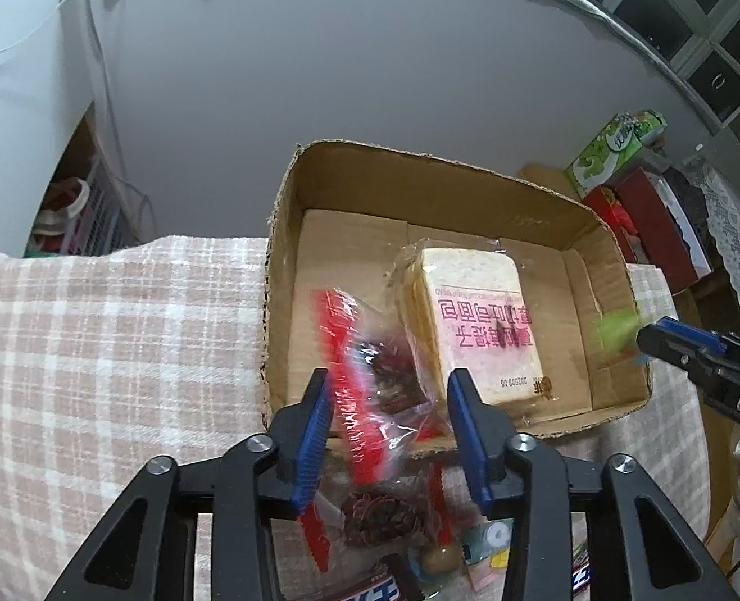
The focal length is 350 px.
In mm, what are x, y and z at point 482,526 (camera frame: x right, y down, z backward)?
(70, 149, -182)

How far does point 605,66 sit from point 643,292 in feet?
1.692

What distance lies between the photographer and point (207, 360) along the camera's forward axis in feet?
0.619

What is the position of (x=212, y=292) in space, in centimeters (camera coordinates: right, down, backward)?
(-10.1, -0.5, -20.6)

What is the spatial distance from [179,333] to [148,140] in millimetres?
569

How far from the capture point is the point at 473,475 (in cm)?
7.7

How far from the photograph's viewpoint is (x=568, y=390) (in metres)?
0.234

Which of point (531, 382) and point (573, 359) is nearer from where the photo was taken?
point (531, 382)

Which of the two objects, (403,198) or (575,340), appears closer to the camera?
(403,198)

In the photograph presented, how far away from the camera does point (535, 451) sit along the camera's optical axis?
0.238 ft

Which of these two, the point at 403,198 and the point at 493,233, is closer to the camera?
the point at 403,198

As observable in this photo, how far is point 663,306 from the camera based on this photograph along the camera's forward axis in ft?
1.061

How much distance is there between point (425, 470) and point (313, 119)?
60.3 centimetres

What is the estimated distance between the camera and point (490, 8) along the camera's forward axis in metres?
0.380

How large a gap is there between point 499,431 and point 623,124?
87.6cm

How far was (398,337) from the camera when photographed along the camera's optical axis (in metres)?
0.172

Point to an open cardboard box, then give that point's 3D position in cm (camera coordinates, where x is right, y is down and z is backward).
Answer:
(426, 168), at (3.7, -8.7, -21.5)

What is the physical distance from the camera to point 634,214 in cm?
64.5

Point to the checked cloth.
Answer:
(89,337)

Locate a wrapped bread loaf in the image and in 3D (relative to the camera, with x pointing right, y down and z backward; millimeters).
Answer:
(477, 320), at (63, 12, -196)
